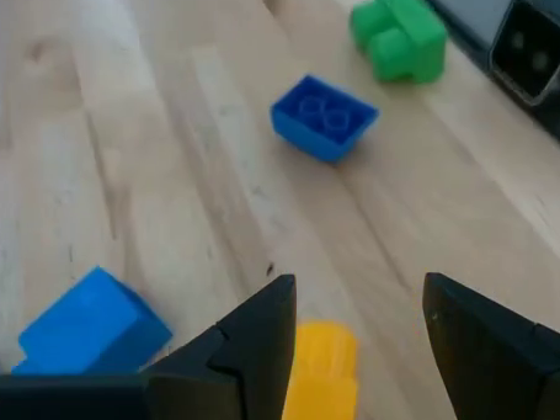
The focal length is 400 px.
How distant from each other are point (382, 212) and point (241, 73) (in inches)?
5.32

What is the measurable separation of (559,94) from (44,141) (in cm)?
29.3

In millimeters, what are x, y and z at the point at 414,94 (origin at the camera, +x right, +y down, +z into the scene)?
(80, -69, 230)

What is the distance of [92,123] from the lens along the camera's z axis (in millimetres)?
258

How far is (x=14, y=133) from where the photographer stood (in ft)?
0.87

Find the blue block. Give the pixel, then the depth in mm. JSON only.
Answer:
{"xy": [92, 323], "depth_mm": 155}

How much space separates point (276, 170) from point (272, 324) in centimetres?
14.6

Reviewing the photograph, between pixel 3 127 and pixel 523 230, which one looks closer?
pixel 523 230

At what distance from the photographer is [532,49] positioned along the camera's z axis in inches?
7.37

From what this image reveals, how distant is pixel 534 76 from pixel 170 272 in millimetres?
207

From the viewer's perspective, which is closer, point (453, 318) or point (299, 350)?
point (453, 318)

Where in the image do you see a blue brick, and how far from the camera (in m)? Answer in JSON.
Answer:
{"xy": [325, 115], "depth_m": 0.204}

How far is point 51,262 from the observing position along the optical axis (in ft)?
0.69

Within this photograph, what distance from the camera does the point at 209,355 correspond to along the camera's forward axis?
6.4 cm

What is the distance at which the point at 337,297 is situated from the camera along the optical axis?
175mm

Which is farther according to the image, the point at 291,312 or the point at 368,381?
the point at 368,381

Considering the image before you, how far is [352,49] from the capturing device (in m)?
0.26

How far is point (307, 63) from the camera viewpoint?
0.26m

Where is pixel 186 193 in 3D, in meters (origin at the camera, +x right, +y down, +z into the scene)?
(-0.049, -0.008, 0.218)
